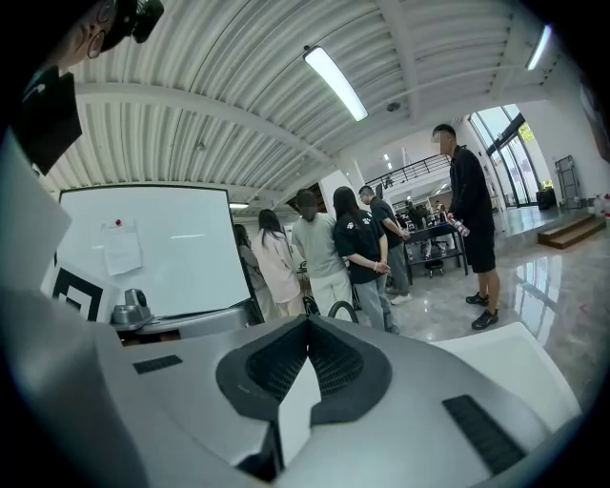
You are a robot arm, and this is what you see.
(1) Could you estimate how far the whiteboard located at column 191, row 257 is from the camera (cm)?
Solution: 75.9 centimetres.
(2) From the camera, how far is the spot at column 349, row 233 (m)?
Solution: 1.085 metres.
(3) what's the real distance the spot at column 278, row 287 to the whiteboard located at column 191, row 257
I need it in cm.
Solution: 75.5 centimetres.
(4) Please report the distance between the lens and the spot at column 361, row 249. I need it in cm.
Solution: 108.7 centimetres.
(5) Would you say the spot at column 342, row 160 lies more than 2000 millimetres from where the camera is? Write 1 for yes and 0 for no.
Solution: 1
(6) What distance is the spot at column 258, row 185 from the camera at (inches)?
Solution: 126.3 inches.
